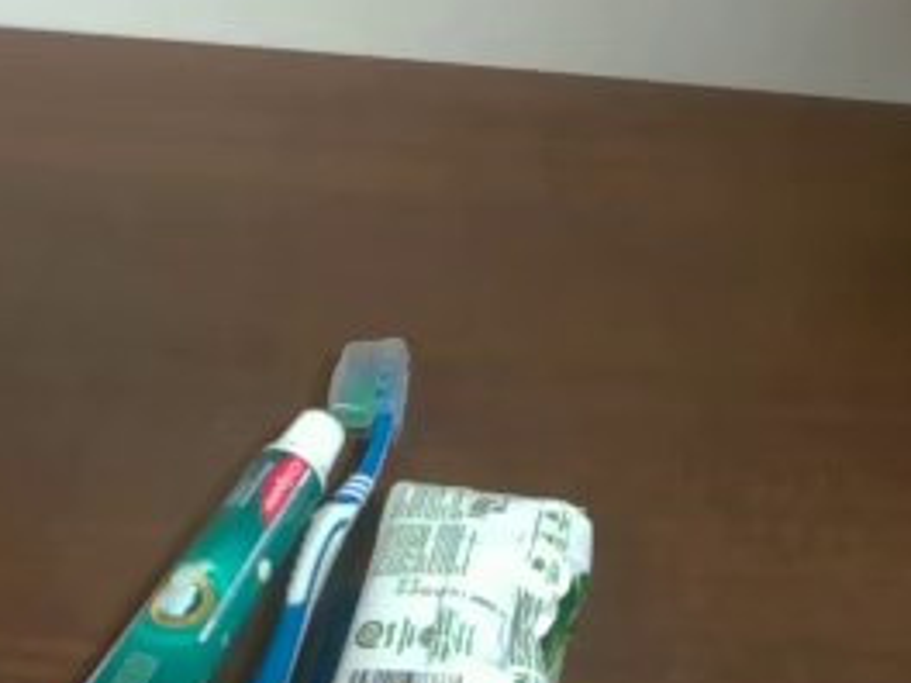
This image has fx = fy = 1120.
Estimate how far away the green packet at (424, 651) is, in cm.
25.3
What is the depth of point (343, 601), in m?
0.285
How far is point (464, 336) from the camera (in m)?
0.414
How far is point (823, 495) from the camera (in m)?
0.360
